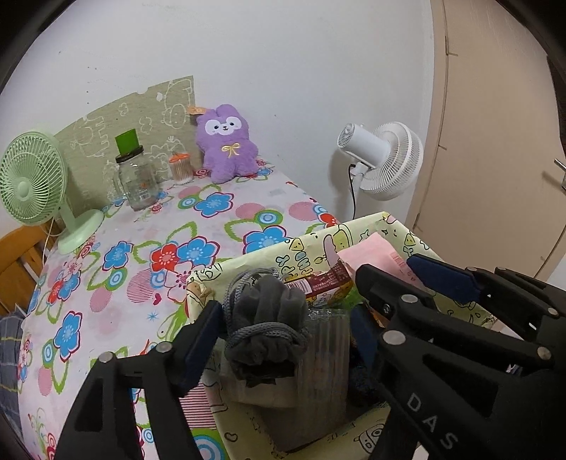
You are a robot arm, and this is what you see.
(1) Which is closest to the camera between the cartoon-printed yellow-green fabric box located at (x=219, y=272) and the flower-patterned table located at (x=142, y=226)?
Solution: The cartoon-printed yellow-green fabric box.
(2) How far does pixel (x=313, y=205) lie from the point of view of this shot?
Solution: 15 inches.
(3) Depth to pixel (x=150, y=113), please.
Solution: 16 inches.
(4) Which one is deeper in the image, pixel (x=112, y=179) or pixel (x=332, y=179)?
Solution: Pixel (x=332, y=179).
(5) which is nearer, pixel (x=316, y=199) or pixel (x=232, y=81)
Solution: Pixel (x=232, y=81).
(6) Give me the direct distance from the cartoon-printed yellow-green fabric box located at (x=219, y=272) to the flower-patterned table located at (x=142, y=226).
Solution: 13 inches.
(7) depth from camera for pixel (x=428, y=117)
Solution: 31 inches.
